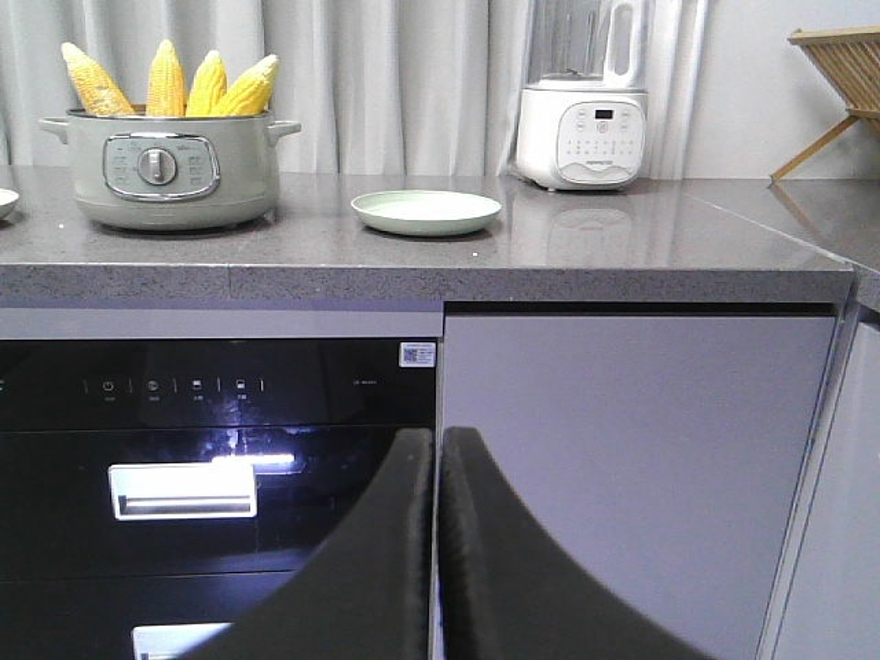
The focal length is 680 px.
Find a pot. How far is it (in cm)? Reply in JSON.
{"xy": [147, 172], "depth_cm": 74.1}
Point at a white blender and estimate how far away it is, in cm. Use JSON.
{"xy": [585, 96], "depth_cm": 108.7}
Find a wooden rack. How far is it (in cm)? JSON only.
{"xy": [844, 55], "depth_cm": 112.8}
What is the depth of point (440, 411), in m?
0.793
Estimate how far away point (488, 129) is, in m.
1.307
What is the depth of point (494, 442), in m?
0.809
